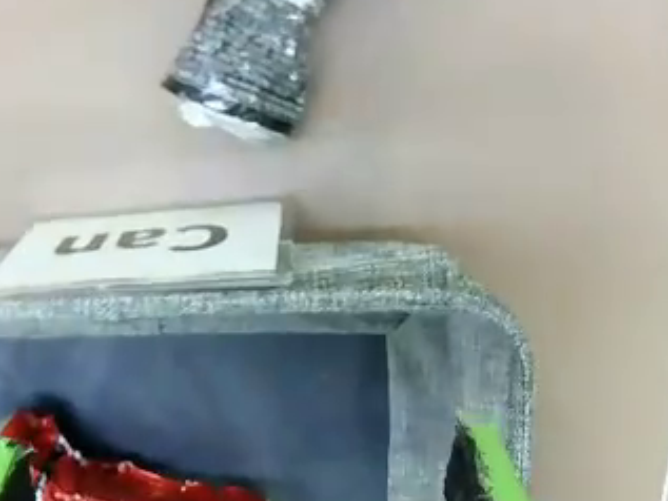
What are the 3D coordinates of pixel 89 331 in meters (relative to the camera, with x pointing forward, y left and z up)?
(0.320, 0.106, -0.036)

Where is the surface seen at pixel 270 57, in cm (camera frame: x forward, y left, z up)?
(27.4, 2.2, 7.1)

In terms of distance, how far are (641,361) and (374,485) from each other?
0.459 feet

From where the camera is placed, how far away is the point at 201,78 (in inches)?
10.52

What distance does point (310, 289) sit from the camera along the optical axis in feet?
0.82

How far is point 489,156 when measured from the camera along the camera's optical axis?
32.9 centimetres

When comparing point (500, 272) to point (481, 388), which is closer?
point (481, 388)

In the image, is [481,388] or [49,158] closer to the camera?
[481,388]

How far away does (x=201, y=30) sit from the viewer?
0.27 meters

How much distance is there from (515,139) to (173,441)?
203mm

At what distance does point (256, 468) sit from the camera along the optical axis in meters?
0.34

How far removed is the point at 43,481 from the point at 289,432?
11.0 centimetres

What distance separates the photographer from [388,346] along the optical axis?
329 mm

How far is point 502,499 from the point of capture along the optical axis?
0.376ft

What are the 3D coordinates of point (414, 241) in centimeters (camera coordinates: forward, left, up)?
(33.3, -3.5, 0.4)

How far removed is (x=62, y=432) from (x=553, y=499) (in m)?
0.24

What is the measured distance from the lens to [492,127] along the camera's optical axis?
0.33 metres

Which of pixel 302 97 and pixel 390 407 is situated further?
pixel 390 407

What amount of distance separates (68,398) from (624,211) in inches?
10.56

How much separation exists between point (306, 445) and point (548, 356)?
4.65 inches

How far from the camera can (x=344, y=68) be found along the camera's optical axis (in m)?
0.32
